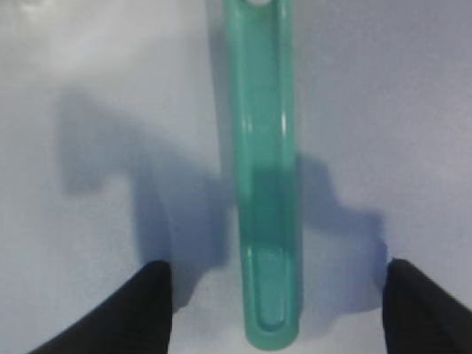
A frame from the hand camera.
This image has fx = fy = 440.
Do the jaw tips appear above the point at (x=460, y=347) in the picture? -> yes
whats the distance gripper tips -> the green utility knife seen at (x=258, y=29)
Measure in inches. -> 2.8 in
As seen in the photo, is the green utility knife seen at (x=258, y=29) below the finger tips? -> no
